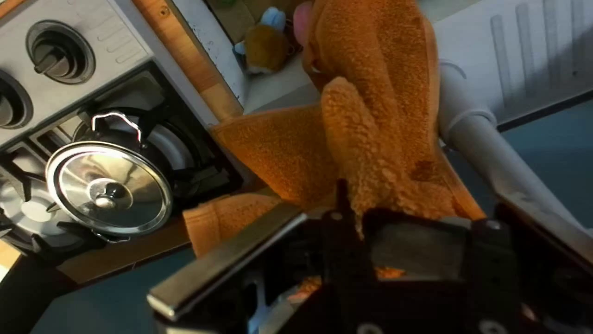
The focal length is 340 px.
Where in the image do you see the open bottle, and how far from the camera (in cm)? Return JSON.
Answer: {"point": null, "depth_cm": null}
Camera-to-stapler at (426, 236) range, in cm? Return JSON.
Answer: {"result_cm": null}
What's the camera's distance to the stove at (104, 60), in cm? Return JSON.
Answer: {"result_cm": 25.6}
